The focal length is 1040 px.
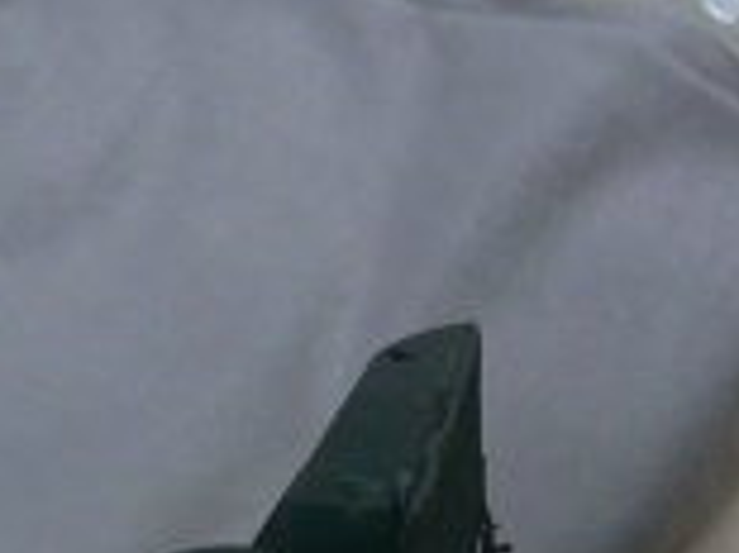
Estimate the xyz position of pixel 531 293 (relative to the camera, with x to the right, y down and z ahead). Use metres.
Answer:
(0.023, 0.002, 0.143)

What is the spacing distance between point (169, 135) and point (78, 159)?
1.7 cm

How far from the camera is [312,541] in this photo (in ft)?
0.234

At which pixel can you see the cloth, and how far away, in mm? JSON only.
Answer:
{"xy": [88, 216], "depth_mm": 194}

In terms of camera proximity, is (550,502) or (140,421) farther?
(140,421)

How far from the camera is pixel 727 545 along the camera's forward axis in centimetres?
14.9

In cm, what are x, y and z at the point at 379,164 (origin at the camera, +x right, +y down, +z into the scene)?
(0.2, -1.8, 17.6)

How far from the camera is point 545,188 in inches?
5.76

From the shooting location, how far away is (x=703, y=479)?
13.3 centimetres

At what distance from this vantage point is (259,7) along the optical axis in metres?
0.202

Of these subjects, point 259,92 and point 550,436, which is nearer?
point 550,436

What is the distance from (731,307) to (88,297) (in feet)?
0.346

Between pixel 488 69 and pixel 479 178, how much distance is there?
2.1 centimetres

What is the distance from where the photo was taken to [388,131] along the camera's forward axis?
0.583 ft

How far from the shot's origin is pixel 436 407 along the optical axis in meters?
0.084

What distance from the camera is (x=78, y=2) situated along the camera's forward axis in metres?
0.217

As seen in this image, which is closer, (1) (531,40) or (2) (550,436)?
(2) (550,436)

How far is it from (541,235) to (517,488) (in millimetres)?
36
